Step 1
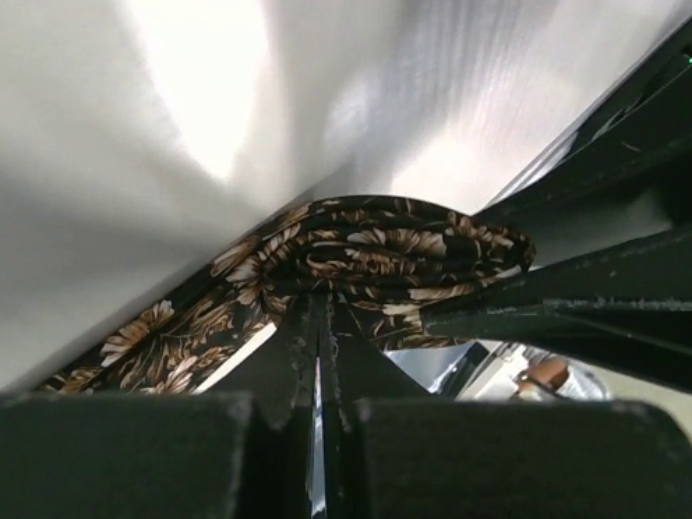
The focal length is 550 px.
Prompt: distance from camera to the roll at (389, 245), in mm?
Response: About 134 millimetres.

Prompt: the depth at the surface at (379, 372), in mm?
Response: About 90 millimetres.

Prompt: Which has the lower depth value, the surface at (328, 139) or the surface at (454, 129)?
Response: The surface at (328, 139).

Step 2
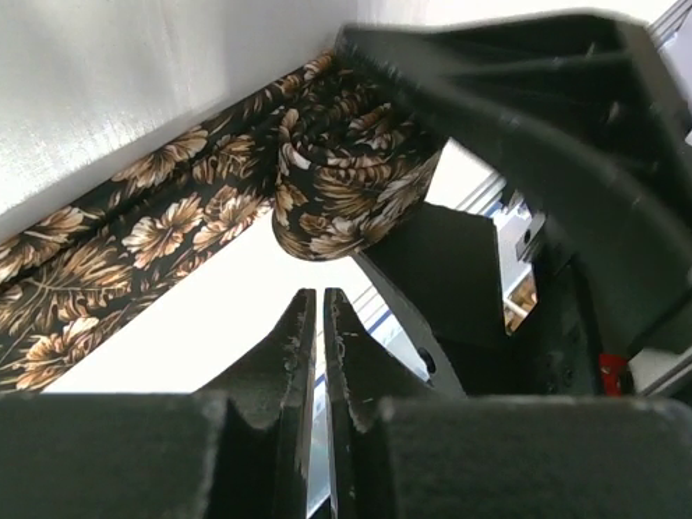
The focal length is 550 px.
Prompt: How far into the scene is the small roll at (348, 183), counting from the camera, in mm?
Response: About 151 millimetres.

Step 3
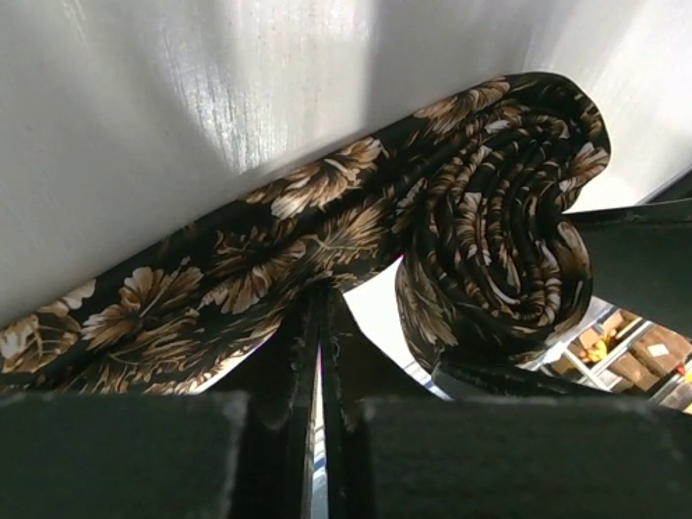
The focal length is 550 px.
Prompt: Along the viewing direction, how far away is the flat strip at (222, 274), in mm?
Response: About 103 millimetres.

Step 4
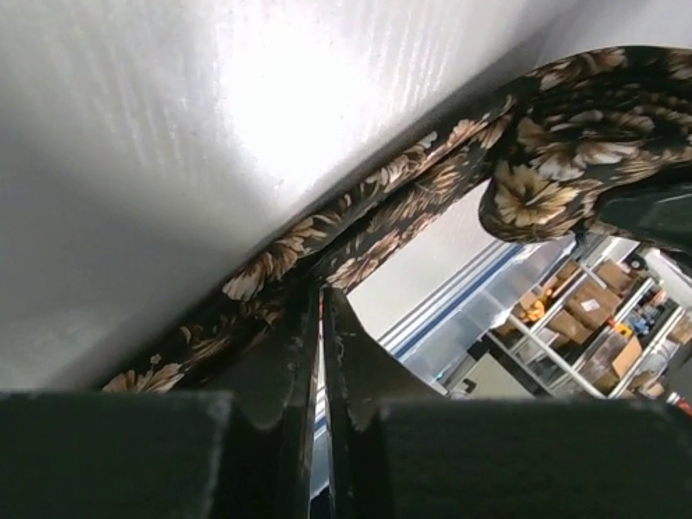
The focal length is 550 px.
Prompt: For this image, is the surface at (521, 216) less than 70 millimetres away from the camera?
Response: No.

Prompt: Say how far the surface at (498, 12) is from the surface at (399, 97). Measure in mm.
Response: About 32 millimetres.

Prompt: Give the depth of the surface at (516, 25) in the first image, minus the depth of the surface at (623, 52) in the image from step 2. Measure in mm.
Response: 38 millimetres.

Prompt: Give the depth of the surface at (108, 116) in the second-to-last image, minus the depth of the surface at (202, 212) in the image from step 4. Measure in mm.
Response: -23 millimetres.

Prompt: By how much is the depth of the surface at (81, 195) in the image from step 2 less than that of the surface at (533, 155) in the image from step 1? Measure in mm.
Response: 176 millimetres.

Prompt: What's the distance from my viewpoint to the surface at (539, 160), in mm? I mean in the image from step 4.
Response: About 141 millimetres.

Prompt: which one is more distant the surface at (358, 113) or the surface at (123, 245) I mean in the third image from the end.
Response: The surface at (358, 113).

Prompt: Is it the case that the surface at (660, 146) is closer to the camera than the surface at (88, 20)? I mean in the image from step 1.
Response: No.

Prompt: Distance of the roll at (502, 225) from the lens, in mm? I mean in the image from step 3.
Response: About 127 millimetres.

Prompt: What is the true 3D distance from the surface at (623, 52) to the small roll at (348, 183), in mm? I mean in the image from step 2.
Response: About 76 millimetres.

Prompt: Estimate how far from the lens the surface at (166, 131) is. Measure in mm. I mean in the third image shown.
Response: About 77 millimetres.

